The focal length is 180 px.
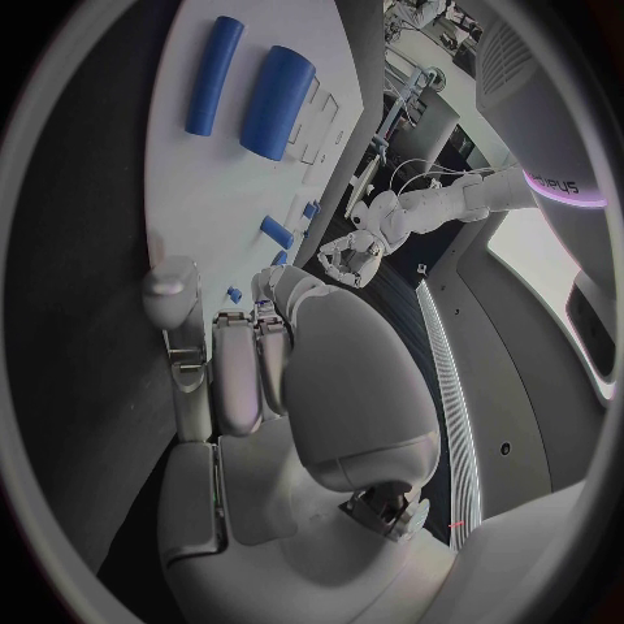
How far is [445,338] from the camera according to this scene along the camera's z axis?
1609 mm

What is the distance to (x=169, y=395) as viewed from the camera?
0.624ft

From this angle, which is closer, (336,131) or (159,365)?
(159,365)

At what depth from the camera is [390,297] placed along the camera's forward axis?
2068 mm

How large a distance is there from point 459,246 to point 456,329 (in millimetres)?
1082

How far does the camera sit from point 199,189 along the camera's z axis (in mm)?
92

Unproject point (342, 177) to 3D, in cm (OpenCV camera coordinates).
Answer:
(11.6, -35.3, 50.3)

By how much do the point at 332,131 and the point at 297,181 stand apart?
8.5 centimetres

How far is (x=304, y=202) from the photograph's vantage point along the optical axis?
11.48 inches

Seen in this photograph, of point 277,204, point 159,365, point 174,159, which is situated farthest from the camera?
point 277,204

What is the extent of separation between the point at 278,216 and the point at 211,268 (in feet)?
0.434

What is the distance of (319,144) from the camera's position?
0.575ft

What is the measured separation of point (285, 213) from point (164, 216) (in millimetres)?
201

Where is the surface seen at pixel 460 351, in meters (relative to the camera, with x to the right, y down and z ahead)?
(1.522, 0.314, 1.326)

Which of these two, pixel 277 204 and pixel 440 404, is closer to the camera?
pixel 277 204

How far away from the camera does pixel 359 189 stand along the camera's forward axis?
1.489 meters

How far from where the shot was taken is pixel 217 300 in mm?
176

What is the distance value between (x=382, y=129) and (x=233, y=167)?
142.9 cm

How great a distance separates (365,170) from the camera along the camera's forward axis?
4.537 feet

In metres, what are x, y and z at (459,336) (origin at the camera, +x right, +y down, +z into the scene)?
(1.585, 0.199, 1.411)

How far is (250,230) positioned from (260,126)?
0.306 ft

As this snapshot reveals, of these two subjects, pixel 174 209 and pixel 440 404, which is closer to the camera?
pixel 174 209

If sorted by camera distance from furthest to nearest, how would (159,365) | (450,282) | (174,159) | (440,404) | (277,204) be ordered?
(450,282) > (440,404) > (277,204) > (159,365) > (174,159)
